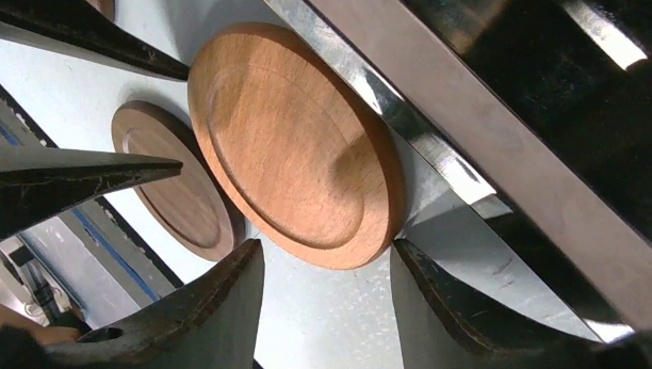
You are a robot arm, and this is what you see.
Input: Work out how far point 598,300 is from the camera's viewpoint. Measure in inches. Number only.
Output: 3.9
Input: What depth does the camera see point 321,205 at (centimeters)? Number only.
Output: 15.3
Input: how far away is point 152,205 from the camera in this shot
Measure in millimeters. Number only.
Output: 252
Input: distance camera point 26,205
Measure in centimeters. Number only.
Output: 11.0
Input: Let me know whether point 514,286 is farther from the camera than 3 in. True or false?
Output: True
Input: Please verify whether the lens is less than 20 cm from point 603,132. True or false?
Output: True
